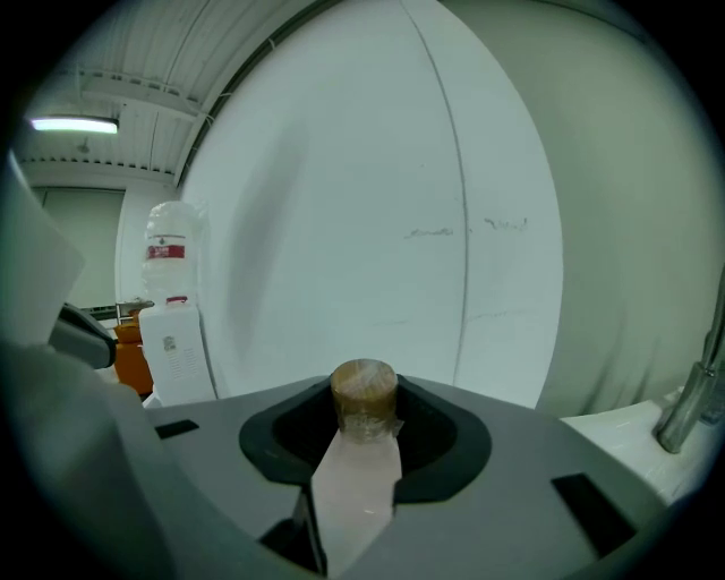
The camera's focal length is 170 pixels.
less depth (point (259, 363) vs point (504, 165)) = point (504, 165)
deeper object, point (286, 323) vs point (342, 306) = point (286, 323)
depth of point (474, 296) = 14.3 cm
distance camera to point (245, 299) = 35.4 cm
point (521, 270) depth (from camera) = 12.0 cm
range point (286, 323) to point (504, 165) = 36.1 cm
